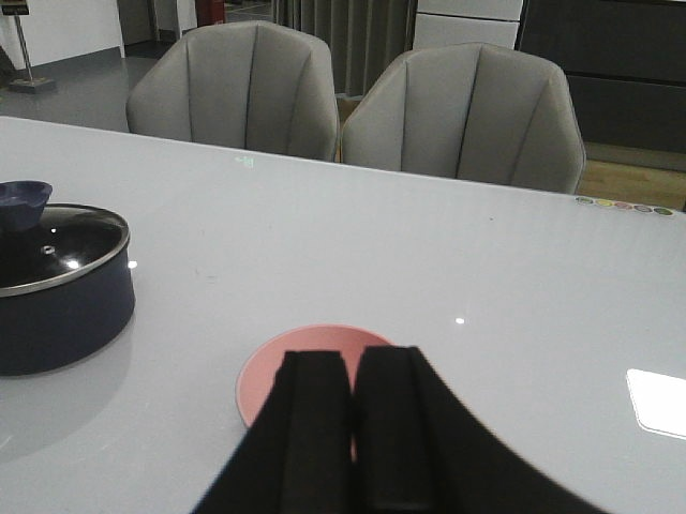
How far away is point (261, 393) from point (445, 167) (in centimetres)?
85.7

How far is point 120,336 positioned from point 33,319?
0.302 feet

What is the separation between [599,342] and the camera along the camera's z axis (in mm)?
533

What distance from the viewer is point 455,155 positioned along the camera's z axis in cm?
115.3

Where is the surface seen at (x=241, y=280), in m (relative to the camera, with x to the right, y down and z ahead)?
(-0.112, 0.040, 0.599)

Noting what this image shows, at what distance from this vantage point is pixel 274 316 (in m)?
0.54

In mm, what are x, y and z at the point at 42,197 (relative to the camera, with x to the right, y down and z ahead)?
(-258, -41, 461)

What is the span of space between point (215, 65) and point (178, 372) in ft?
3.00

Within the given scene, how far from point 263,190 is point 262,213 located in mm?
81

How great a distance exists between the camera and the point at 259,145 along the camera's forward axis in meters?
1.25

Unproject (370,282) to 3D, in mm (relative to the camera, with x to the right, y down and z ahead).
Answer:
(35, 43, 607)

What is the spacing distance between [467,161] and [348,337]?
2.586 ft

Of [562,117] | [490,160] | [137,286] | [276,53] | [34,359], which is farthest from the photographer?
[276,53]

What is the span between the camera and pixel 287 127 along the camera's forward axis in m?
1.19

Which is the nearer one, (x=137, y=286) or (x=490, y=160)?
(x=137, y=286)

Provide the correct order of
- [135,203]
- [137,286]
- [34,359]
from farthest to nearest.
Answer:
[135,203], [137,286], [34,359]

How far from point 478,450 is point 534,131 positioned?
106.6 centimetres

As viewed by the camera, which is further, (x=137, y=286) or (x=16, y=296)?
(x=137, y=286)

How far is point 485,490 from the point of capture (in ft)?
0.21

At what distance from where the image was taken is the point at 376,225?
0.73 metres

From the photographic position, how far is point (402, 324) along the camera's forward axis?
0.54m

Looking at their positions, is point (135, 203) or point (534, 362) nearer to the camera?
point (534, 362)

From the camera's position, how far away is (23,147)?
3.030 ft
